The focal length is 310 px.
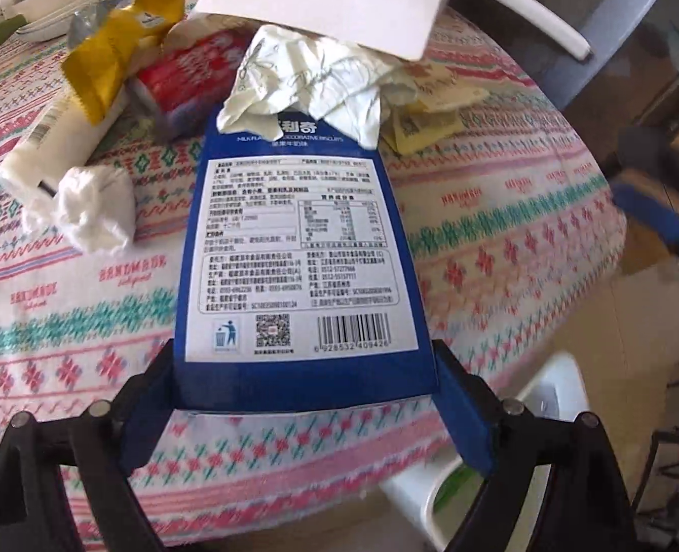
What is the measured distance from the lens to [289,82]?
0.455 feet

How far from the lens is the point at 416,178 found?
0.207 meters

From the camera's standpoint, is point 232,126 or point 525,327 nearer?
point 232,126

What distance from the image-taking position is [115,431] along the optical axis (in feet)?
0.194

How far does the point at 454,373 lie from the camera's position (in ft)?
0.322

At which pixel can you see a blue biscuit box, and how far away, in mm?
(300, 265), 126 mm

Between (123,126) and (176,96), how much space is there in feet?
0.215

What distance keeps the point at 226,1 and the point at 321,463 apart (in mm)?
251

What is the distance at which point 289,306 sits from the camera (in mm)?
118

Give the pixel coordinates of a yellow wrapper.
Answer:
(120, 58)

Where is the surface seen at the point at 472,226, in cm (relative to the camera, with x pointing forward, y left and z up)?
(20.8, -9.6, 3.4)

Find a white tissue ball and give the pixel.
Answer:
(95, 207)

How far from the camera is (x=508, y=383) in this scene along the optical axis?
0.605 ft

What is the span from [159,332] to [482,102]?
340 millimetres

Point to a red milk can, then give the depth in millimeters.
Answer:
(191, 78), 135 millimeters

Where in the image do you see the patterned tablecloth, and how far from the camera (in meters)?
(39, 296), 0.119 meters

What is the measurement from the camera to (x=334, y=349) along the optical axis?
0.114 metres

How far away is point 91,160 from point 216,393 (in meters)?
0.177

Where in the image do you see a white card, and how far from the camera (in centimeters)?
[333,2], 11.7 centimeters

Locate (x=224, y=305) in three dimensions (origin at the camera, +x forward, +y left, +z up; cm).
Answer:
(11.3, 4.4, -1.1)

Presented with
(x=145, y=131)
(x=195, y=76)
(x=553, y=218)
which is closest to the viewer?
(x=195, y=76)

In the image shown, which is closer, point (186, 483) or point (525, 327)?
point (186, 483)

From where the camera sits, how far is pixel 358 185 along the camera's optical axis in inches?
5.91
